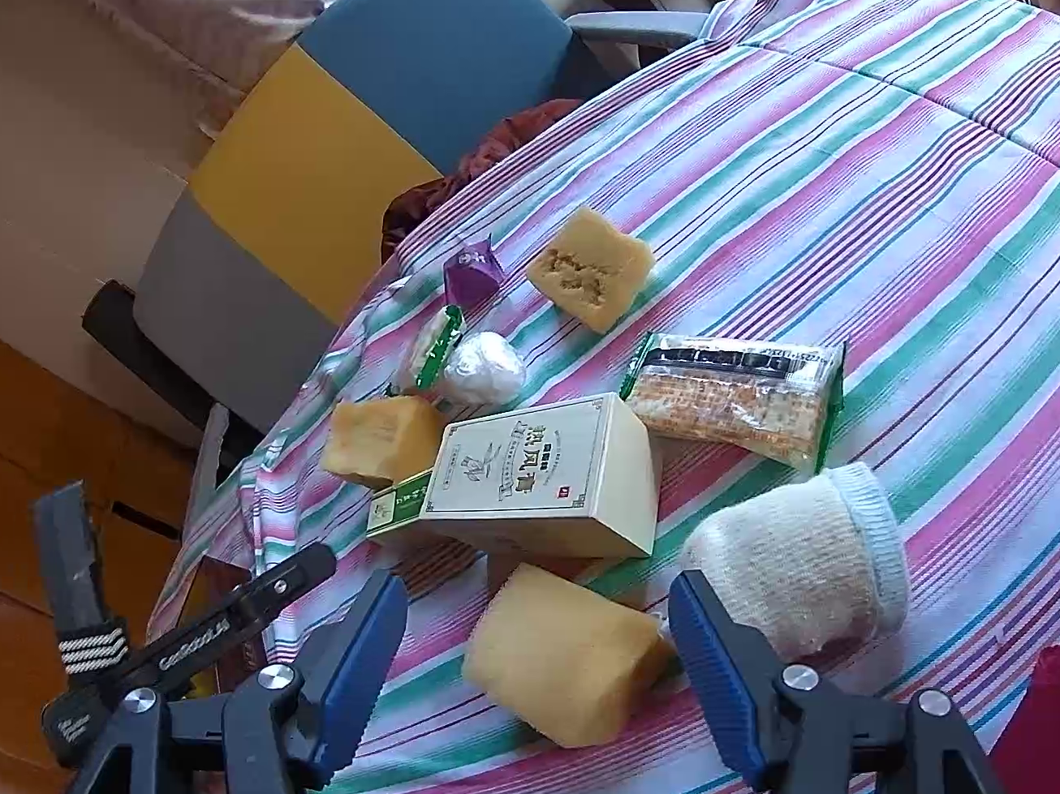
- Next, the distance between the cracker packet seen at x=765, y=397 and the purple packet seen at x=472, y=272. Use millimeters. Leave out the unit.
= 253
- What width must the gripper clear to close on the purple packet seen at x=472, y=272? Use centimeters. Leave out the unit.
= 4.5
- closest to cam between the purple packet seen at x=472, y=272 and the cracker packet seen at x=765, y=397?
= cracker packet
